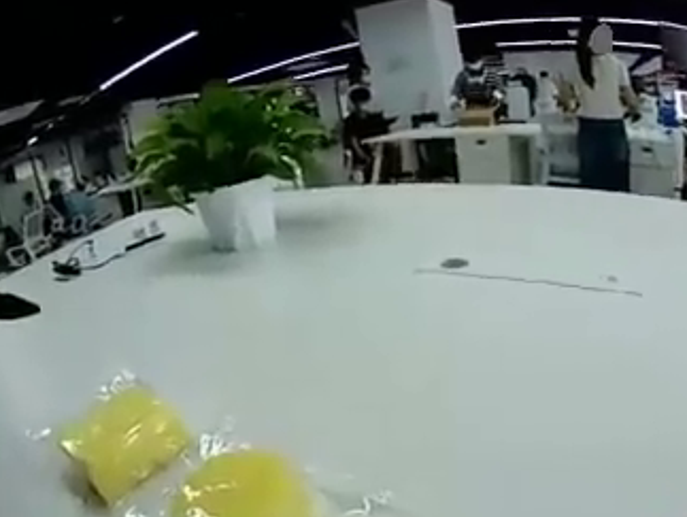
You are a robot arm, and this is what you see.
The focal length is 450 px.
Estimate how far from the lens the spot at [581, 358] is. Tell me briefly. Answer: 13.6 inches, roughly.
Between the spot at [579, 401] and the spot at [647, 122], which is further from where the shot was taken? Answer in a sentence. Answer: The spot at [647, 122] is further away.
Is the camera more than 21 inches away from the spot at [169, 437]? (yes/no) Answer: no
Compare the depth of the spot at [247, 260] and the spot at [443, 469]. Which is farther? Answer in a sentence. Answer: The spot at [247, 260] is the farther one.
how far away is the spot at [654, 424] from the camera in this shot
Tell me briefly. Answer: Maybe 9.9 inches.
